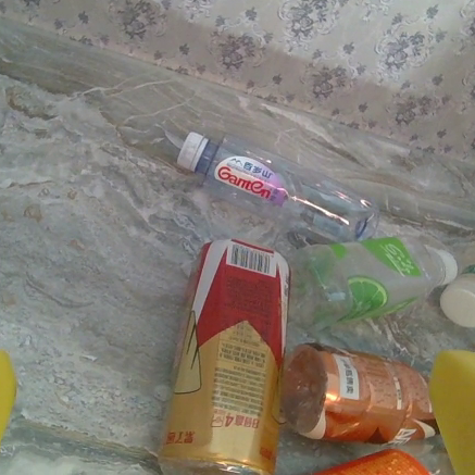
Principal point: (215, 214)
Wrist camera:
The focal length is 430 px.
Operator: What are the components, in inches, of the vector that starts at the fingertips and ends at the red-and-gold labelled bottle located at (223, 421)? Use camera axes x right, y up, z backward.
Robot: [0.1, -2.9, -5.1]
